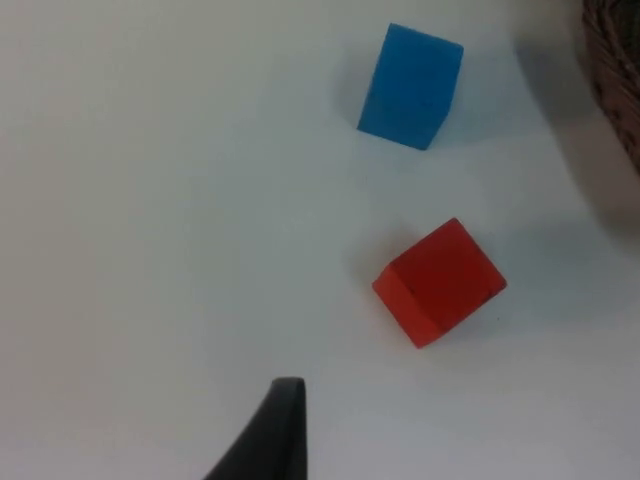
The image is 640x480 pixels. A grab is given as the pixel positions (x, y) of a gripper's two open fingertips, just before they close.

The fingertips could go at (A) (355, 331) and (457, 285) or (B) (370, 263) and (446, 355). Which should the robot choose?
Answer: B

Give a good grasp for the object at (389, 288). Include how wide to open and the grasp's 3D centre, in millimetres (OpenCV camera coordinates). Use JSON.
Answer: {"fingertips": [[391, 236], [477, 343]], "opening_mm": 80, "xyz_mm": [64, 22, 362]}

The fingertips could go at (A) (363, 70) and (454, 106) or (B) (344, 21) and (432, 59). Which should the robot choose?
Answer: A

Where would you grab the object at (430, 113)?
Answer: [[354, 77], [460, 110]]

